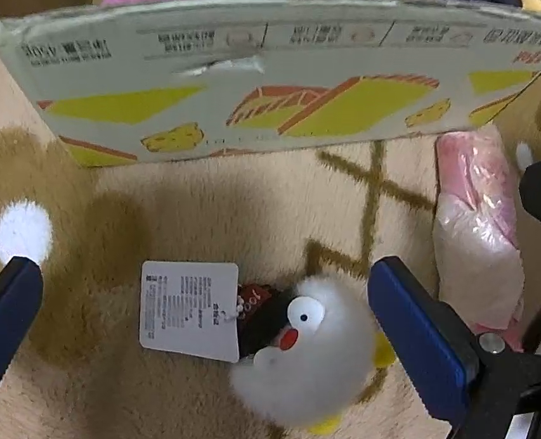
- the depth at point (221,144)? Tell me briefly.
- Along the camera's viewing axis, point (221,144) is 17.5 cm out.
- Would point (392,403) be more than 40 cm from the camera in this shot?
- No.
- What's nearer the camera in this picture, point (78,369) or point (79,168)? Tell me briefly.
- Out of point (78,369) and point (79,168), closest to the camera is point (78,369).
